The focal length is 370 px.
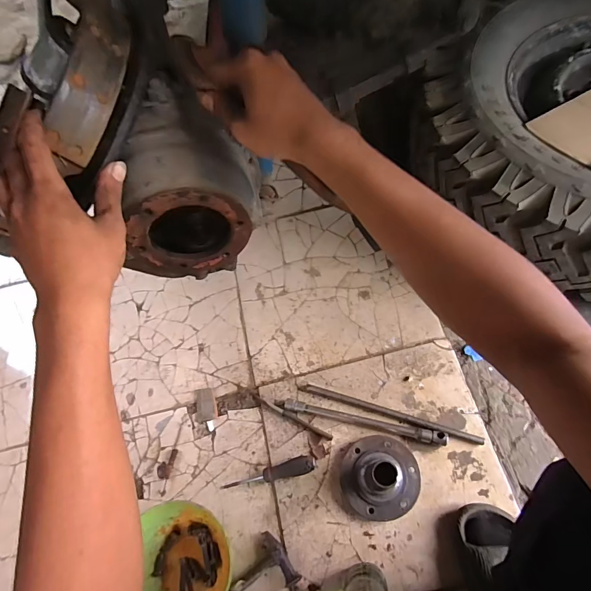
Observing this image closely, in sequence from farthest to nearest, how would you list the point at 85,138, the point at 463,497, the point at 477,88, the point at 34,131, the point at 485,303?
the point at 477,88
the point at 463,497
the point at 85,138
the point at 34,131
the point at 485,303

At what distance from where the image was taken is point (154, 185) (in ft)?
1.209

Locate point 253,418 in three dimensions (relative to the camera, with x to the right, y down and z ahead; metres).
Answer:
(-0.080, 0.238, 0.683)

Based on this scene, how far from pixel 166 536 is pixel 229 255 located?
49.5cm

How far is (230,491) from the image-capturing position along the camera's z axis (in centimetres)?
63.1

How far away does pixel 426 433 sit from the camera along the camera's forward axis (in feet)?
1.971

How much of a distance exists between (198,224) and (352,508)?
1.650 ft

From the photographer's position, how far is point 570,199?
58.0 cm

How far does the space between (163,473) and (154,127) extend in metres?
0.575

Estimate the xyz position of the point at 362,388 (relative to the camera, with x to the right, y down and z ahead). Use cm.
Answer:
(12.8, 18.0, 67.4)

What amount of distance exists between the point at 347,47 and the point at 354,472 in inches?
42.21

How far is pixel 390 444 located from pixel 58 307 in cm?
53.3

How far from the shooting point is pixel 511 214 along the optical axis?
2.039 ft

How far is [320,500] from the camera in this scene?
0.595 metres

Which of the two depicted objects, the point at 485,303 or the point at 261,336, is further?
the point at 261,336

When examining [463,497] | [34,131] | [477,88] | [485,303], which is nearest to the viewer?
[485,303]

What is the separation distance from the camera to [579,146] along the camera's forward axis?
0.625 metres

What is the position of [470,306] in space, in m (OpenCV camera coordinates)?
(0.138, 0.010, 0.283)

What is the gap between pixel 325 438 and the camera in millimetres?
639

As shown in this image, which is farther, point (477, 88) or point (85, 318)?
point (477, 88)

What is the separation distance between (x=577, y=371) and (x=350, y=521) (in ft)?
1.608

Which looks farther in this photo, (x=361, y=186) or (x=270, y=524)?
(x=270, y=524)

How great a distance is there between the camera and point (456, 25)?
0.537 meters
